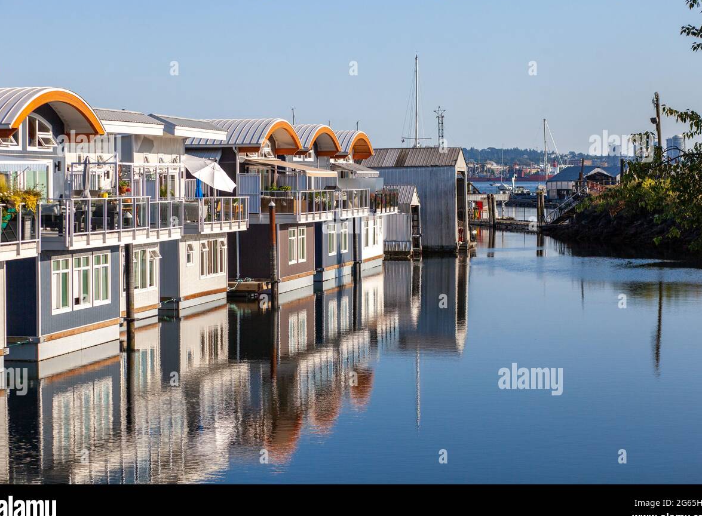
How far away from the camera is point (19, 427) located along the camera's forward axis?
69.0 ft

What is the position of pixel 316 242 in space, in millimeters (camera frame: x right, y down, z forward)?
(-1727, -789, 50877)

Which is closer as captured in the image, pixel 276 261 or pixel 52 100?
pixel 52 100

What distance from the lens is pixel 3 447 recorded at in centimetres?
1948

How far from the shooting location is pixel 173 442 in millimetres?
20236

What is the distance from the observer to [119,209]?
29.4m

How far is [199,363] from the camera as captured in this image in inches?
1137

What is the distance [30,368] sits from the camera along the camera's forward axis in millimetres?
26466

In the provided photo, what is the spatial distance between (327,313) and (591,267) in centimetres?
2675

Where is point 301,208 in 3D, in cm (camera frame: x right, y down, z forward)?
(-219, -221, 4515)

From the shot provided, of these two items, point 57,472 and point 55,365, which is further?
point 55,365

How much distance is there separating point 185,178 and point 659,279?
27054 millimetres

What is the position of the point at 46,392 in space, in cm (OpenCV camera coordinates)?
(-720, 317, 2420)

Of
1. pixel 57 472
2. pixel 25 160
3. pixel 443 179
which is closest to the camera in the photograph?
pixel 57 472

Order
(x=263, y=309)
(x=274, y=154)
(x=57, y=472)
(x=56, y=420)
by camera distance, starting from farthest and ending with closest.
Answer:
(x=274, y=154) > (x=263, y=309) > (x=56, y=420) > (x=57, y=472)

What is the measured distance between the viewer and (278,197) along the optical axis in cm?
4425

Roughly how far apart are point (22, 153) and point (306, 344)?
1048 cm

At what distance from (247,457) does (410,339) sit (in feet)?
51.7

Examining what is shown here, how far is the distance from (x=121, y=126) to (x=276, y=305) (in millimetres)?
10361

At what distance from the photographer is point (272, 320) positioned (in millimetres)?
37367

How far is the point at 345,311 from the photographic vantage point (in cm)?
4130

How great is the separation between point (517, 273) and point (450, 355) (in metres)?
28.0

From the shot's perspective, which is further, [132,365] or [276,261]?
[276,261]
